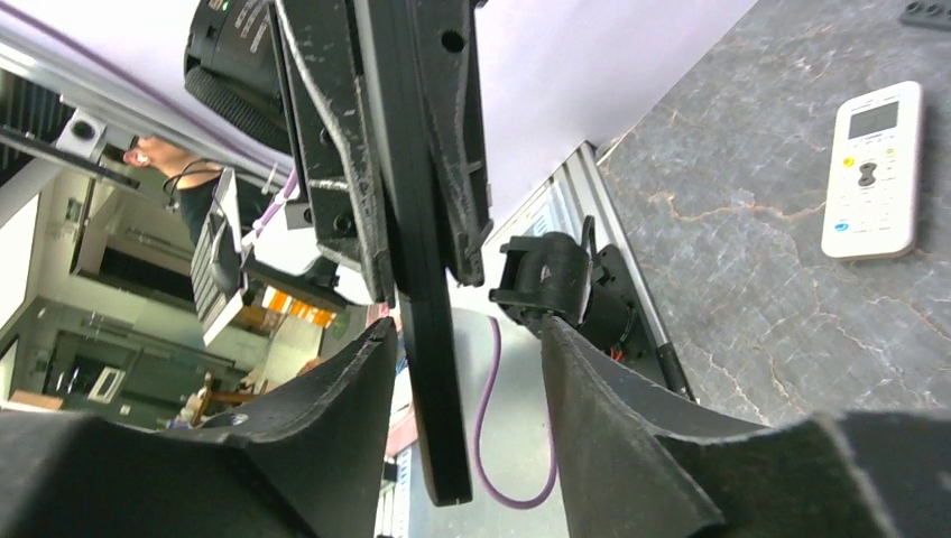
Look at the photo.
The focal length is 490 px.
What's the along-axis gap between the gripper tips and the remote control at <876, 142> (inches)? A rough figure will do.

Something like 8 inches.

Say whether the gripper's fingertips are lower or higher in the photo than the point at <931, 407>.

In the photo, the gripper's fingertips appear higher than the point at <931, 407>.

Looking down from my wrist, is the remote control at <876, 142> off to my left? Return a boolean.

False

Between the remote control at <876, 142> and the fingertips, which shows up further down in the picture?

The fingertips are further down in the picture.

